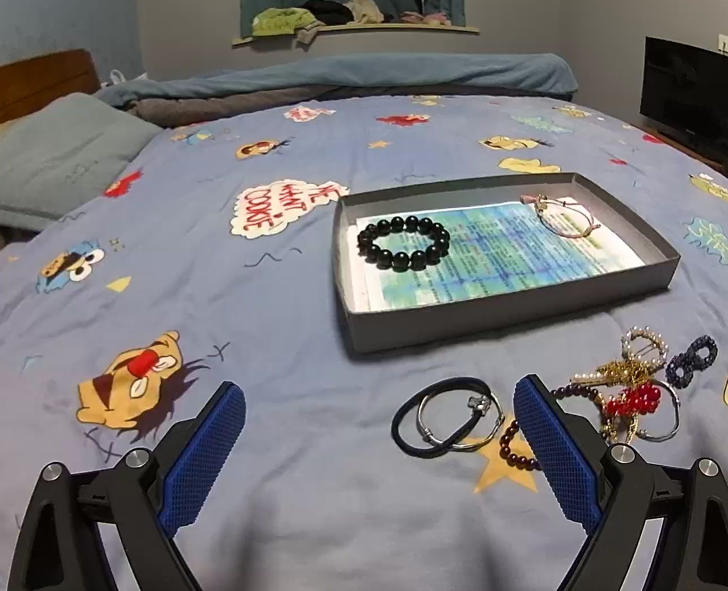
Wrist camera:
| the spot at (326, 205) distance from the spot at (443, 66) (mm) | 987 |
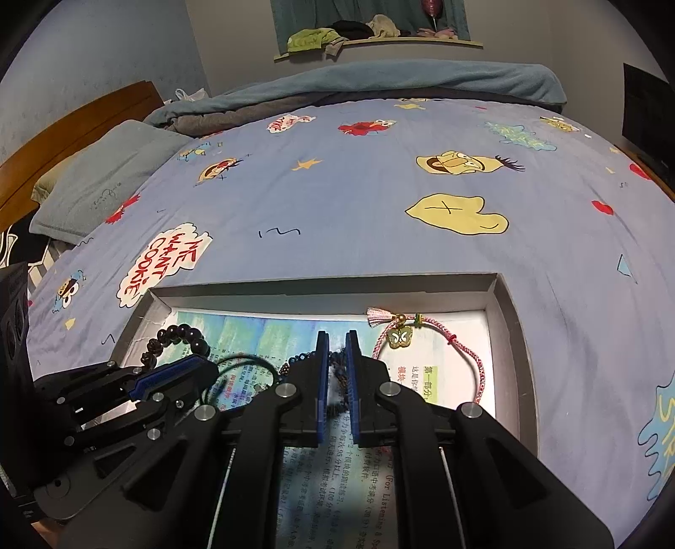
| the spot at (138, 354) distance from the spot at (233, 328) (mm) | 113 |
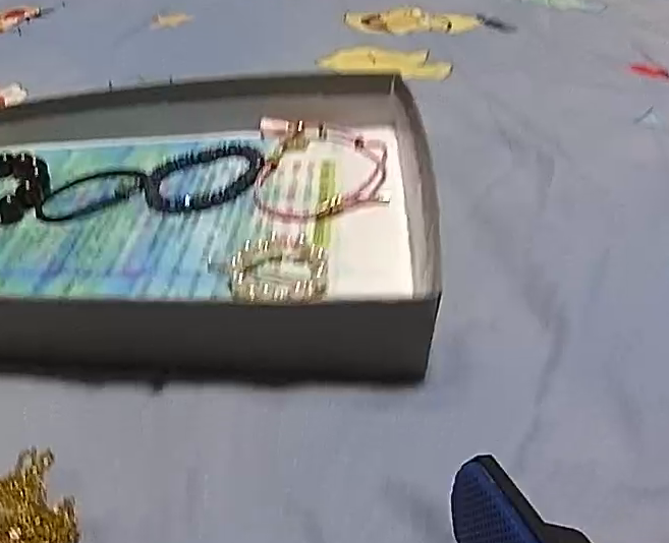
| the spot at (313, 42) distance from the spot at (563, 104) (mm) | 217 |
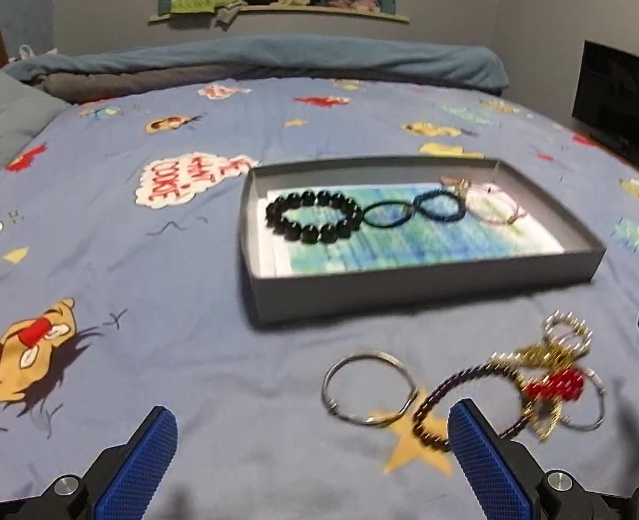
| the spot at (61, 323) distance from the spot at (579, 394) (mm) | 343 |
